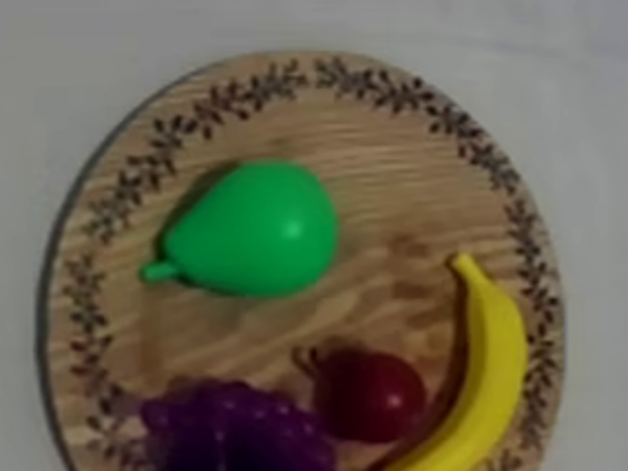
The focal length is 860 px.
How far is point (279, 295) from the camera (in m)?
0.441
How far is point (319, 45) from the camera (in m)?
0.510
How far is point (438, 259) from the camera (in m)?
0.518
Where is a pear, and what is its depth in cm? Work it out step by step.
Pixel: (253, 228)
Opposite edges: (166, 228), (337, 228)
Apparent span = 337 - 166 = 171 px
Actual span: about 8.7 cm
Depth = focal length * actual span / apparent span = 860 * 8.7 / 171 = 43.8 cm
